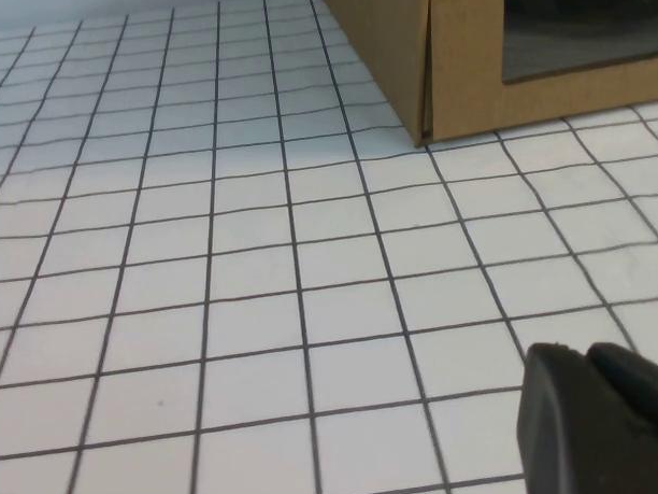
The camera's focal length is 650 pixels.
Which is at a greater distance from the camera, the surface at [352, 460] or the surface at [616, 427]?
the surface at [352, 460]
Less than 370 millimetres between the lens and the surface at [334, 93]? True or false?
false
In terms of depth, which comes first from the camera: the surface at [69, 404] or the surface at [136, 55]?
the surface at [69, 404]
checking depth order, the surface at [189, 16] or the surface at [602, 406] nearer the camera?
the surface at [602, 406]
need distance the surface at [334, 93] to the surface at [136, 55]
about 207 millimetres
